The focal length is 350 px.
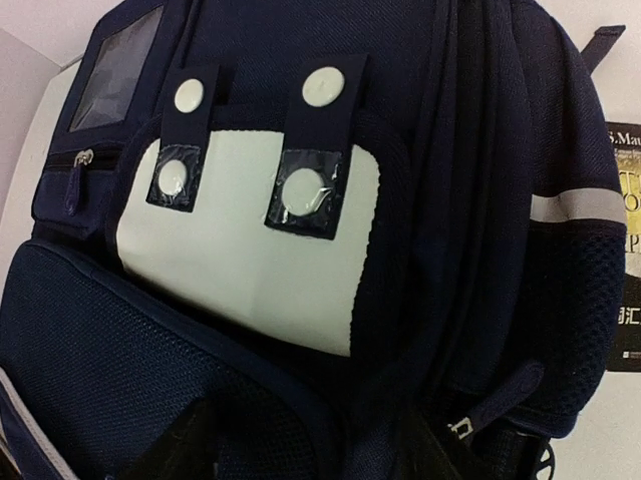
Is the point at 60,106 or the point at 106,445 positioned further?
the point at 60,106

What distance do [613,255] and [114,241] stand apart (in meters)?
0.186

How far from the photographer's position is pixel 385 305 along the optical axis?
0.291ft

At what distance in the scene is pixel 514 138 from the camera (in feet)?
0.311

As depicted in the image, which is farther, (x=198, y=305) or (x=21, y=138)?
(x=21, y=138)

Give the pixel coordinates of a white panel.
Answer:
(251, 260)

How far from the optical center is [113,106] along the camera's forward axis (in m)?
0.163

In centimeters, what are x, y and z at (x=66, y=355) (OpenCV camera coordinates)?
(-11.4, 5.2, 12.1)

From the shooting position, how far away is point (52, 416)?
0.119 meters

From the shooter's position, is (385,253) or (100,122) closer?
(385,253)

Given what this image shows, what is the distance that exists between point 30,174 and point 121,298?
558mm

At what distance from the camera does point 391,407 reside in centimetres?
8.8

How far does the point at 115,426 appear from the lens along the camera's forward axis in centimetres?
10.3

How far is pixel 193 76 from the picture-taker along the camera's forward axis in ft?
0.396

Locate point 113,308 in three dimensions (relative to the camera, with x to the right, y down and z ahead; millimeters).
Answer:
(-78, 26, 113)

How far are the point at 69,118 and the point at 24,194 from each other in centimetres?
41.8

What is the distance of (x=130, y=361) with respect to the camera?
0.344ft

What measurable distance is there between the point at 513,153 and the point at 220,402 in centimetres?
11.6
